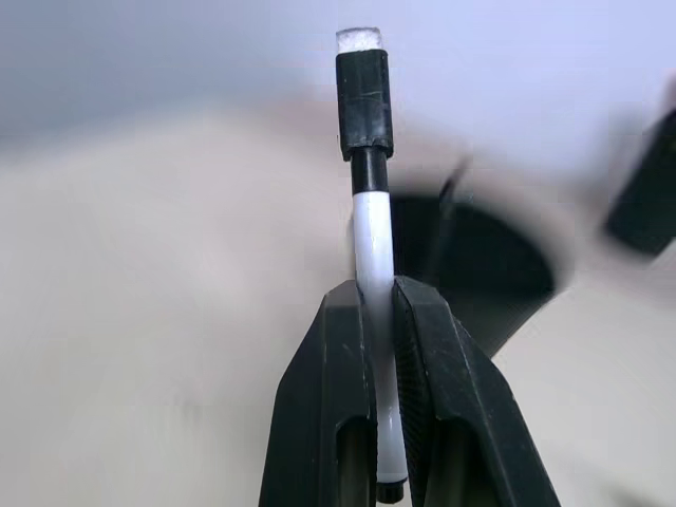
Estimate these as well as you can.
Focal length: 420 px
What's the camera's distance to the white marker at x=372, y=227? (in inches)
3.8
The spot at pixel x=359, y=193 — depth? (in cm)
9.9
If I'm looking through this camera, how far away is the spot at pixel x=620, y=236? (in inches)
16.5
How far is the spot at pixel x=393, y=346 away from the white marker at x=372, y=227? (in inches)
1.1
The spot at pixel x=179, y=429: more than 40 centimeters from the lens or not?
nope
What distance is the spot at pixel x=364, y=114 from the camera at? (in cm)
10.2
